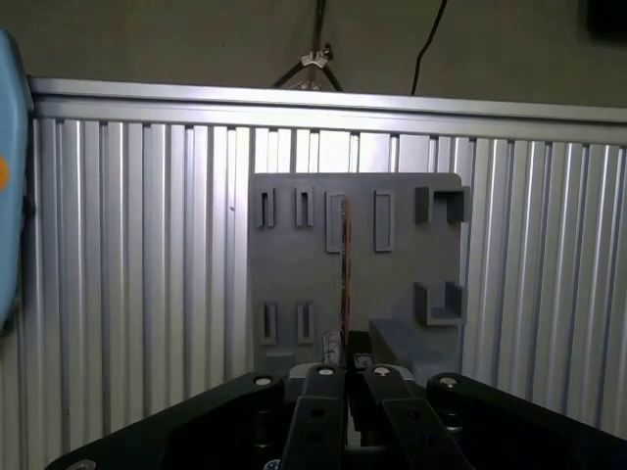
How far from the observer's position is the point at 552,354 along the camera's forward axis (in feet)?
1.323

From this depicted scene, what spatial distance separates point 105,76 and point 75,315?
93.8 centimetres

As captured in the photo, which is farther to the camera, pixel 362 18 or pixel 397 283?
pixel 362 18

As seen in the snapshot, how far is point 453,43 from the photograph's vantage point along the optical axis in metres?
1.118

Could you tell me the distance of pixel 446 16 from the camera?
111.2 cm

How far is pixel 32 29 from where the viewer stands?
1055 mm

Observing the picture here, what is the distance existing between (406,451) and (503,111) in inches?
15.30

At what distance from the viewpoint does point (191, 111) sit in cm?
36.4

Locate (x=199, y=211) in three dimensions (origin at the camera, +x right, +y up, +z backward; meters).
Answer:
(-0.110, 0.026, -0.372)

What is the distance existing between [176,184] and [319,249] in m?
0.150

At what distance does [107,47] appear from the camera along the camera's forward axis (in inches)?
41.87

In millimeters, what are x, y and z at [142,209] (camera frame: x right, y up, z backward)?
(-164, 29, -369)

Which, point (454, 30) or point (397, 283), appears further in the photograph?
point (454, 30)

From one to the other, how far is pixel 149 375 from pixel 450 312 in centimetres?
30.0

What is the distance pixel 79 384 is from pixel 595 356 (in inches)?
20.86

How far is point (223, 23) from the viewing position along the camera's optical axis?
1.073 m

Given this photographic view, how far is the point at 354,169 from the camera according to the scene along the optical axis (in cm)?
37.8

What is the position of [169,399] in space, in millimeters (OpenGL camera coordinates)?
(-144, -160, -383)

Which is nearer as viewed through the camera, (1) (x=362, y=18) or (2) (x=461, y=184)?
(2) (x=461, y=184)

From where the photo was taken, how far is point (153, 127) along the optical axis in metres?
0.363

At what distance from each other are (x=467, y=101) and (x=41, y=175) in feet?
1.365
